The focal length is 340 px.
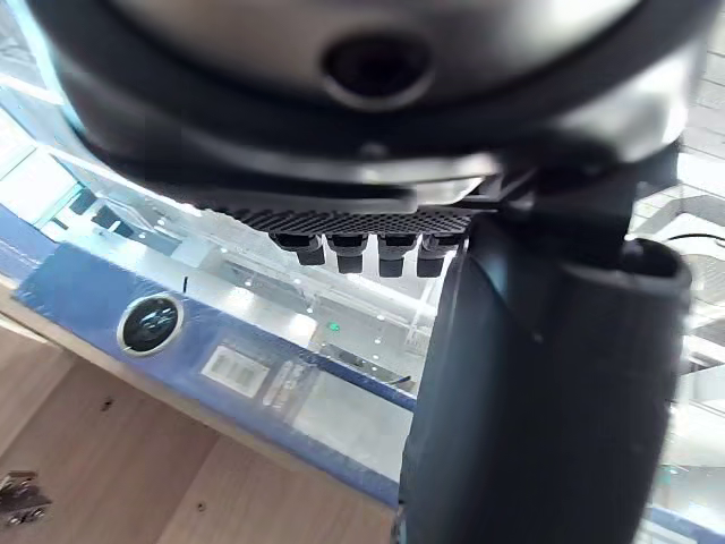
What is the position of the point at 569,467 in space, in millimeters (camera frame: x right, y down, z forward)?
(25, 23, 44)

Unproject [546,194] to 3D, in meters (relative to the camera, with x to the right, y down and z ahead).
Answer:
(0.024, -0.014, 0.048)

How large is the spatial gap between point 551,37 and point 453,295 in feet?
0.123

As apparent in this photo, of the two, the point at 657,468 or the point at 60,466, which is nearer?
the point at 657,468

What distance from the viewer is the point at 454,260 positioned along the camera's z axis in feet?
0.217

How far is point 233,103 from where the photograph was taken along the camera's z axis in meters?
0.043

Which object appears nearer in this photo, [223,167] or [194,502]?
[223,167]

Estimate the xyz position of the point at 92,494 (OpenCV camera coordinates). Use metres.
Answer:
(-0.231, 0.165, 0.270)

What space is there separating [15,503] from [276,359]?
205 millimetres

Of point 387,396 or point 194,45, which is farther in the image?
point 387,396

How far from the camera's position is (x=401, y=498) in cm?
8.0

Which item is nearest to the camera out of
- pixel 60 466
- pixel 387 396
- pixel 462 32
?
pixel 462 32

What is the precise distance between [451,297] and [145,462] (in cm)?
39.1

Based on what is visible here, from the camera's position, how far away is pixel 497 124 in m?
0.042

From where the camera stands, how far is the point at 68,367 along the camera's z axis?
21.8 centimetres

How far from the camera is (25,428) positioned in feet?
0.666

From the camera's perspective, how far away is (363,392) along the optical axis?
17.8cm

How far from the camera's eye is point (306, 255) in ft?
0.448

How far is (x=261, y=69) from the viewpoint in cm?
4.0

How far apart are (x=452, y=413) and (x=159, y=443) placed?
0.387 m

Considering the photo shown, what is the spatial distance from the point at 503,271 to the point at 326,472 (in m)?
0.148

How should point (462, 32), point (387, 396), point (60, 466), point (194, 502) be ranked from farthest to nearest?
point (194, 502), point (60, 466), point (387, 396), point (462, 32)

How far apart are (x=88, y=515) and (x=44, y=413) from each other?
12.5 cm
